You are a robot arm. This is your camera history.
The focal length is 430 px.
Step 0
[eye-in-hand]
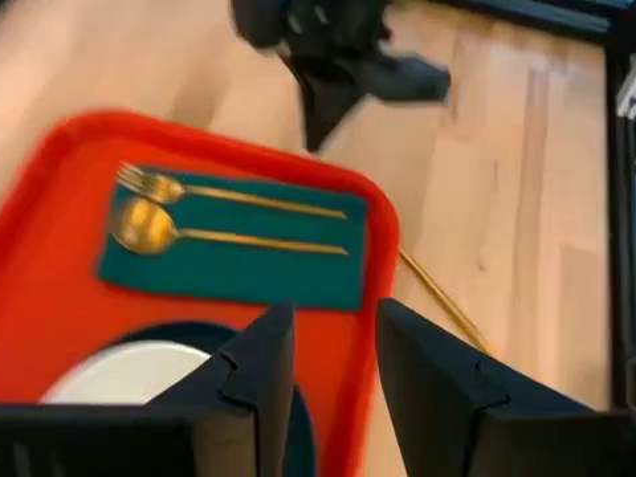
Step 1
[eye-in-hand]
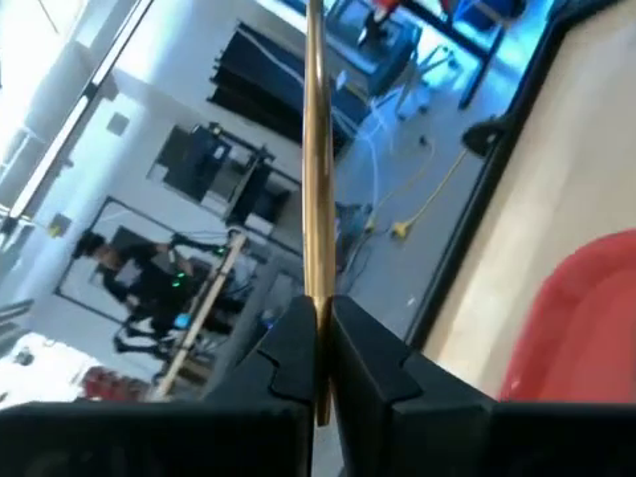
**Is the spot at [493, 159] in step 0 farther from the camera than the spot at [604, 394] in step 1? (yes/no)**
Yes.

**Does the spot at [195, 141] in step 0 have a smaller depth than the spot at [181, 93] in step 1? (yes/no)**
Yes.

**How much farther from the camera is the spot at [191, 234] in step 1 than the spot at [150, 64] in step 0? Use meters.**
3.225 metres.

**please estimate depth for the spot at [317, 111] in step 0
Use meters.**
0.345 metres.

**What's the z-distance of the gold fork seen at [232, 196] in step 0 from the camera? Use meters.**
0.416 metres.

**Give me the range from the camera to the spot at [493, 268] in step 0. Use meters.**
0.430 metres.

